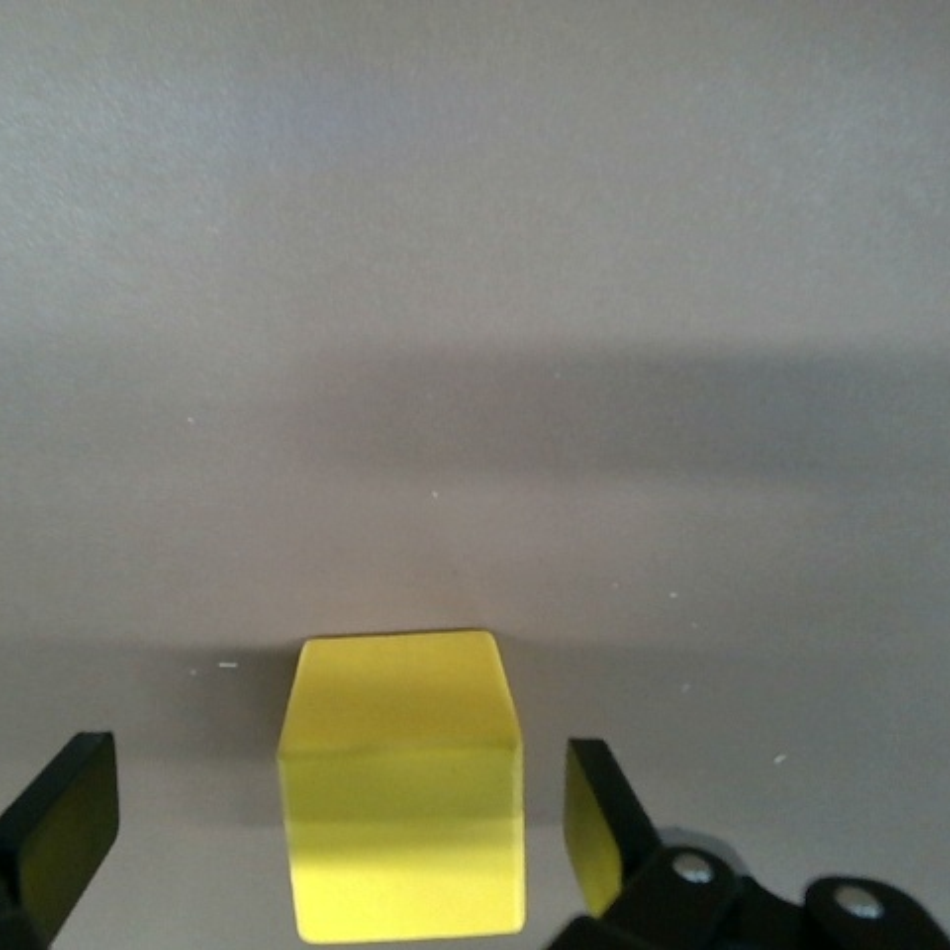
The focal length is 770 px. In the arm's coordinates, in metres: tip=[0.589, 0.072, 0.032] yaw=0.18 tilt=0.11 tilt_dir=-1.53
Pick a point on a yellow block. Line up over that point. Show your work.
Yellow block: at (400, 741)
Where the gripper would land: (348, 756)
Gap right in the image: about 0.011 m
Gap up in the image: about 0.006 m
Image right, in the arm's axes = (cos(yaw), sin(yaw)) = (cos(0.18), sin(0.18)) = (0.984, 0.179)
Image up, in the arm's axes = (-sin(yaw), cos(yaw)) = (-0.179, 0.984)
Move = gap right * image right + gap up * image up = 0.011 * (0.984, 0.179) + 0.006 * (-0.179, 0.984) = (0.010, 0.008) m
Target = tip + move = (0.589, 0.072) + (0.010, 0.008) = (0.599, 0.080) m
Distance to move = sqrt(0.010^2 + 0.008^2) = 0.013 m
Lined up already (within 0.02 m)? 0.013 < 0.02, so yes
